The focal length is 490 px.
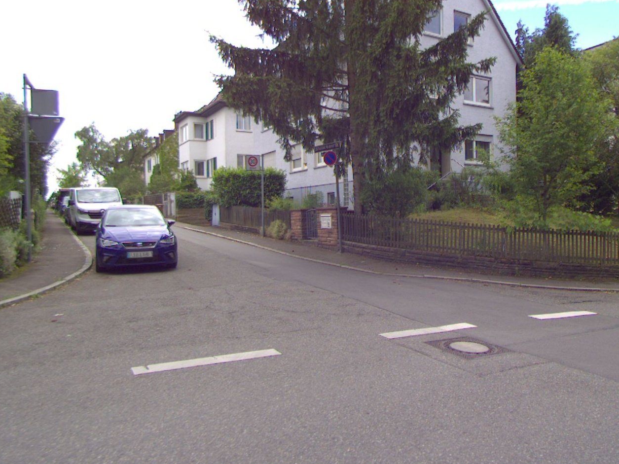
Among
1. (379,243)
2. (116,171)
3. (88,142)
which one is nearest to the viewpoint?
(379,243)

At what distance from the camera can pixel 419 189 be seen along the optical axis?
44.6 ft

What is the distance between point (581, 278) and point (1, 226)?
1291 centimetres

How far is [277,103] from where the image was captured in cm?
1209

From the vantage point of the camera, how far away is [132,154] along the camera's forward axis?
224 ft

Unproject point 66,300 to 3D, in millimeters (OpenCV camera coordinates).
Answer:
(-3726, 1004, 7729)

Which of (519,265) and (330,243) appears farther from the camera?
(330,243)

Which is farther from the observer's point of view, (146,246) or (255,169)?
(255,169)

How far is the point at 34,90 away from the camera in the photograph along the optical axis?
11.7 metres

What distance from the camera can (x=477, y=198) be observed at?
58.7ft

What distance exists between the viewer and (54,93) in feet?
39.3

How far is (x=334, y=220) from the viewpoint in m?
15.0

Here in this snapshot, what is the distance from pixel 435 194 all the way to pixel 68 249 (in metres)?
12.4

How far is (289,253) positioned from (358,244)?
1995 millimetres

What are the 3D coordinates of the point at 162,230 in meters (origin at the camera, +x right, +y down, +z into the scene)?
(-3.36, -0.05, 11.31)

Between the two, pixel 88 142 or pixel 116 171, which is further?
pixel 88 142

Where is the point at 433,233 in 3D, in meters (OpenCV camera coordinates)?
(3.68, 0.05, 14.16)

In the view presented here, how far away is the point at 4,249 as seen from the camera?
389 inches

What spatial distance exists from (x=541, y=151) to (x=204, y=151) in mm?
31167

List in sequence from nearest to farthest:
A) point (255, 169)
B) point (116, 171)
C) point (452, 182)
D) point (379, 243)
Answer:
point (379, 243), point (452, 182), point (255, 169), point (116, 171)

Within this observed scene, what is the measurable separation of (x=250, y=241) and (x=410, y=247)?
5.87 metres

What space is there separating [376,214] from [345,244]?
1.43 m

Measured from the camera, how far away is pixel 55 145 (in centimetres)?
1646
